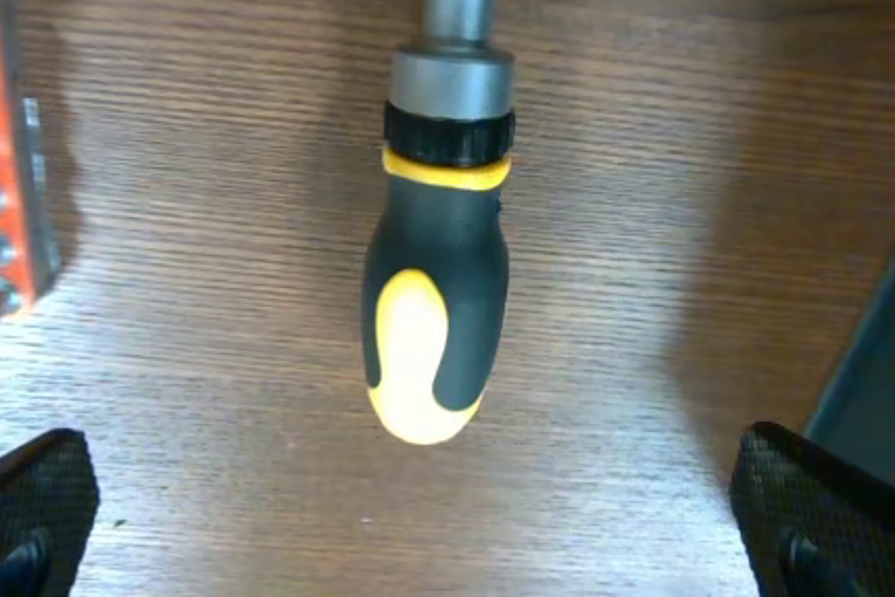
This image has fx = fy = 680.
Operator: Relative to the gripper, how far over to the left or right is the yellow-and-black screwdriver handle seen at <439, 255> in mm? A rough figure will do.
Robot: Right by 4 millimeters.
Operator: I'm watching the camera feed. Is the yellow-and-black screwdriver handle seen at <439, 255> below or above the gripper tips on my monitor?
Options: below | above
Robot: above
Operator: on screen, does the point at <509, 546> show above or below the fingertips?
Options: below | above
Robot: below
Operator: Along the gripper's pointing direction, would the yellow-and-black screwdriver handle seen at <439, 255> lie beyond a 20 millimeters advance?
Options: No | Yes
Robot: Yes
